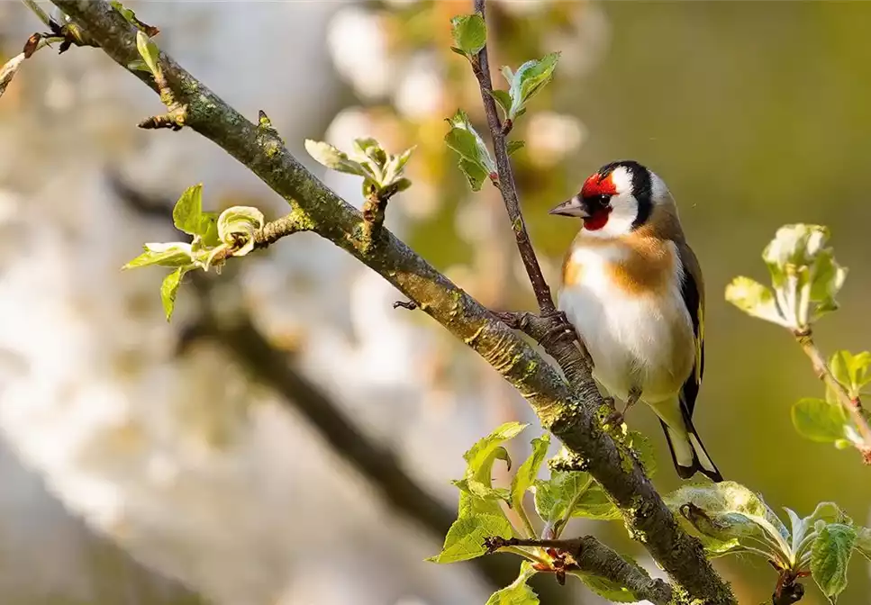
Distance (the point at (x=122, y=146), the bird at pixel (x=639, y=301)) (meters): 0.290
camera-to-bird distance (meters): 0.644
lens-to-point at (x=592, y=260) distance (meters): 0.646
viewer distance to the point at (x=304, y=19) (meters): 0.884
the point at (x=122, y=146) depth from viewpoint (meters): 0.803
